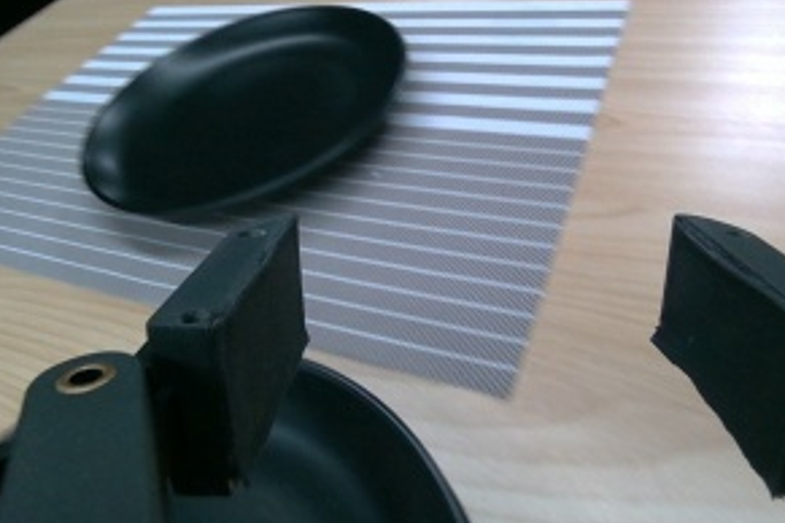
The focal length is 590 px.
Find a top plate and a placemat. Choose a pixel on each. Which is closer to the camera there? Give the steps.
Top plate: pixel (260, 103), depth ≈ 39.1 cm
Placemat: pixel (430, 219), depth ≈ 29.5 cm
Depths: 29.5 < 39.1
Closer to the camera: placemat
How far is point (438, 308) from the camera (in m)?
0.26
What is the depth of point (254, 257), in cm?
8.4
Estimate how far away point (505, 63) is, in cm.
37.5
